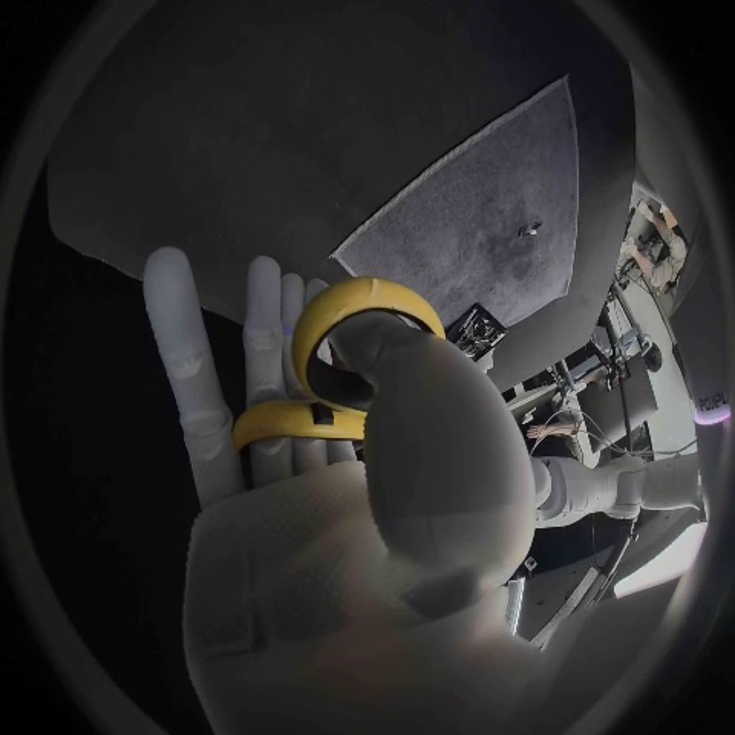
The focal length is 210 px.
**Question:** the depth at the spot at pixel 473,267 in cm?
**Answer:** 24.2 cm.

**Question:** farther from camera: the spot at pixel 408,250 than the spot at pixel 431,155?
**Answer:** Yes.

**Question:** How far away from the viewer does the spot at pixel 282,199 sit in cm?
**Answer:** 15.8 cm.

